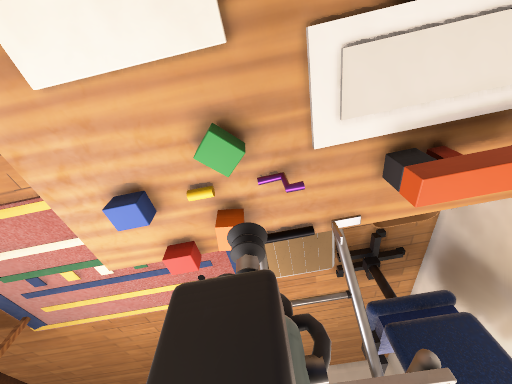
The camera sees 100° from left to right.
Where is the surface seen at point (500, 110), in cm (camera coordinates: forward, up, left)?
(32.7, 12.4, -37.3)

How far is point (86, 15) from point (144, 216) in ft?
0.89

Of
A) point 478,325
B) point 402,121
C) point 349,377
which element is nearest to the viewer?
point 402,121

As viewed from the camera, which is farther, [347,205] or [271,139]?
[347,205]

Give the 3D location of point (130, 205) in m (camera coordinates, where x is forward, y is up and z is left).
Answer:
(0.349, -0.022, 0.204)

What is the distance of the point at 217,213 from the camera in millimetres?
404

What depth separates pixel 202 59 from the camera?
278 millimetres

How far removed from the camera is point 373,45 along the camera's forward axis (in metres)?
0.27

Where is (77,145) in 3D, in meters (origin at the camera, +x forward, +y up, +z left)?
(0.331, 0.072, 0.276)

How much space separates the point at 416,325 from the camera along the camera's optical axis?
105.0 cm

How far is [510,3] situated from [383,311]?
4.387 feet

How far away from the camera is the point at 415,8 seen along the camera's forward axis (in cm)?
25.4

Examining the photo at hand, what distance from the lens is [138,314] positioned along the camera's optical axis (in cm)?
196.8

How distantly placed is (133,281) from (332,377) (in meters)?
2.94

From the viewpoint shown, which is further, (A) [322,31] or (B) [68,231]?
(B) [68,231]

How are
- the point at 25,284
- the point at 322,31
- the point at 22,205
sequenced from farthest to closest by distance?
the point at 25,284 → the point at 22,205 → the point at 322,31

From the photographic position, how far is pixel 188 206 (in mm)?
406

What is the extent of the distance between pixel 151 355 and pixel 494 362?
9.858 feet

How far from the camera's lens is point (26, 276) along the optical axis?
1590mm

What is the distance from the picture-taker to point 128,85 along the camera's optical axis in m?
0.29

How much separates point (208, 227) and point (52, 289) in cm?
208.0

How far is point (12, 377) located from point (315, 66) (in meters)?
4.57

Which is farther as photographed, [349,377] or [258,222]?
[349,377]
